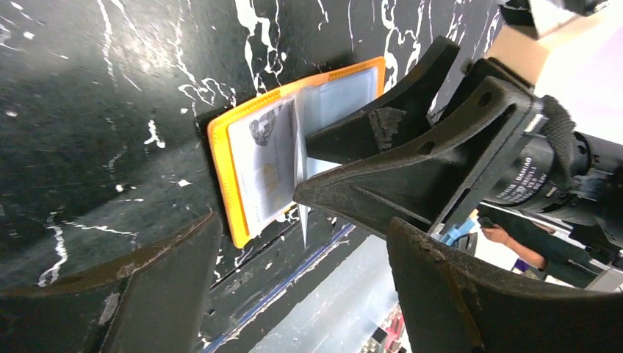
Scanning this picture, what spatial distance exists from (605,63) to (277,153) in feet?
1.94

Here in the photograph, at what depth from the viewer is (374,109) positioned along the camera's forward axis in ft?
0.70

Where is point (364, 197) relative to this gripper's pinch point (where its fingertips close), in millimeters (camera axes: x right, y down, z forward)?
(36, -7, 36)

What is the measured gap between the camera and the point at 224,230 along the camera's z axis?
8.89 inches

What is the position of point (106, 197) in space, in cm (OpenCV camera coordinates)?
(-9.8, 0.9, 15.5)

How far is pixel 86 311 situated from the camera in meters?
0.06

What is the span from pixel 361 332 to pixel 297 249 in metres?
0.42

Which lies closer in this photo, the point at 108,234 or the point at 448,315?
the point at 448,315

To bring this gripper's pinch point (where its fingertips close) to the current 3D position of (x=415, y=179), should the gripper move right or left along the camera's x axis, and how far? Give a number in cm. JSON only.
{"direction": "right", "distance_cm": 6.2}

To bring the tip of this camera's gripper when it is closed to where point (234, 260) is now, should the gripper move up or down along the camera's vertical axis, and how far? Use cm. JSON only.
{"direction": "down", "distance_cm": 4.5}

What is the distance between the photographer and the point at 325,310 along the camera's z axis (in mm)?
433

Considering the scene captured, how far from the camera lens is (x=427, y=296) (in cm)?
9.5

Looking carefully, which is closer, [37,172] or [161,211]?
[37,172]

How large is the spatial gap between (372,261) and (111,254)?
39.2cm

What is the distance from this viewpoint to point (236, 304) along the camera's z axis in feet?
0.91

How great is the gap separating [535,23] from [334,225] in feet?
0.81

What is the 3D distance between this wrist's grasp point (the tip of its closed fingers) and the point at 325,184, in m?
0.04

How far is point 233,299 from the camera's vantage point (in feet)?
0.89

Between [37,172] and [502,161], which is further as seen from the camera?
[502,161]

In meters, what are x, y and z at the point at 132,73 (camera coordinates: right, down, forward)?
(-0.077, -0.047, 0.141)

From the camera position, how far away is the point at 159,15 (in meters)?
0.14

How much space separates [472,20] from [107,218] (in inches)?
17.08

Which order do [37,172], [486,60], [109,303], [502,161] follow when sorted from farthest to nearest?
[486,60]
[502,161]
[37,172]
[109,303]

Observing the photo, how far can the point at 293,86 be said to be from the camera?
0.21 meters

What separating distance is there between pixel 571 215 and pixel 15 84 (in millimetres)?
287

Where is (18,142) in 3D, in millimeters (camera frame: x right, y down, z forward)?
(-112, -15, 122)

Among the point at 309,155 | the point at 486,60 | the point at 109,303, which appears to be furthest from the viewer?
the point at 309,155
